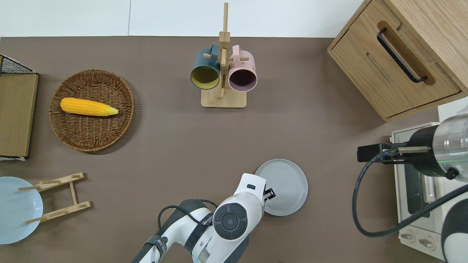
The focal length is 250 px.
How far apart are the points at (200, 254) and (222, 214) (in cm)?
11.3
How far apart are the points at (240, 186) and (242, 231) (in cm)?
16.8
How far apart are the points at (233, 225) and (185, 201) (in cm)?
14.6
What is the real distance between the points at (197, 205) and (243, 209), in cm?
12.9
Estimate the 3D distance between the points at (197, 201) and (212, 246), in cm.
11.3
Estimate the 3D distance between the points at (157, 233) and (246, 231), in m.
0.179
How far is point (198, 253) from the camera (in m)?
0.539
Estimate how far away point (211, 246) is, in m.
0.520
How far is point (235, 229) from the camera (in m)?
0.491
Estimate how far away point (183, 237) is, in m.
0.550
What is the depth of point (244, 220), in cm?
49.6
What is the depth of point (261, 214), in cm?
60.5
